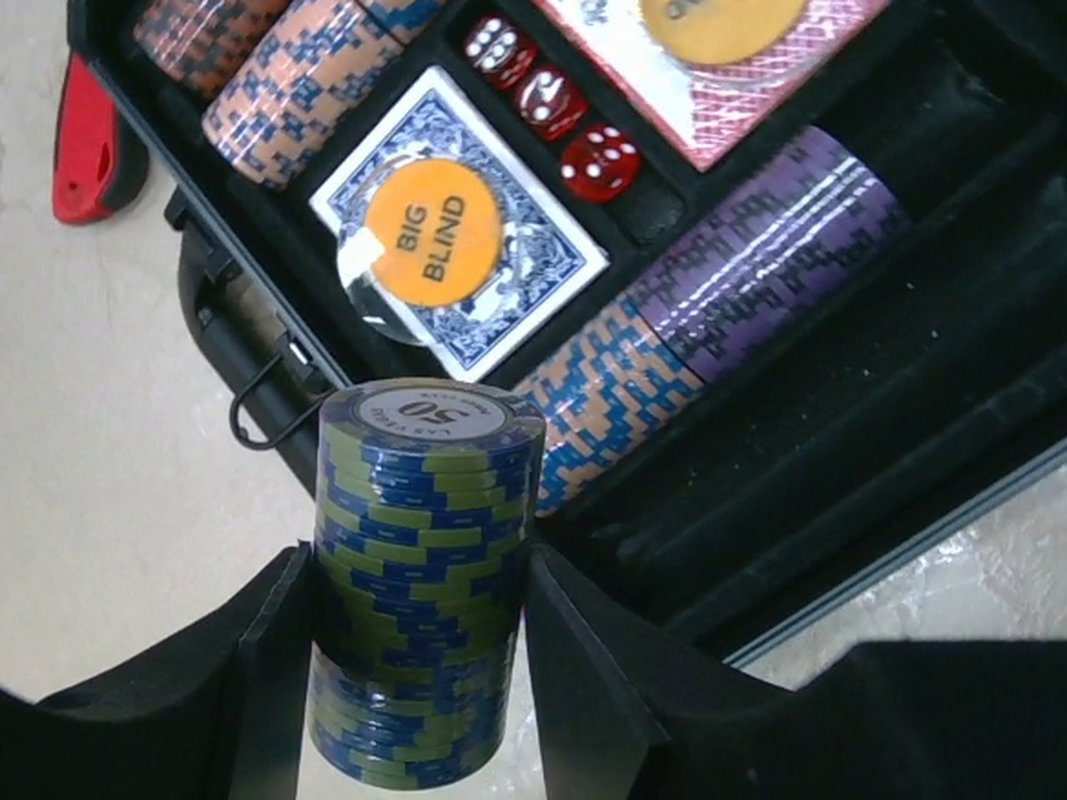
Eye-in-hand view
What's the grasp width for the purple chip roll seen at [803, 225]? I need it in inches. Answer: About 1.5 in, judging by the image.
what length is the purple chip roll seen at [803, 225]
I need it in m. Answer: Around 0.067 m long.
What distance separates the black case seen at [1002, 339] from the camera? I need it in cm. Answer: Roughly 22.3 cm.
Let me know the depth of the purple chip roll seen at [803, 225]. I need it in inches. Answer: It's roughly 8.2 in from the lens.
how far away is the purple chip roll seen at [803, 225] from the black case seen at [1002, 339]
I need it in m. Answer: About 0.072 m, straight-line.
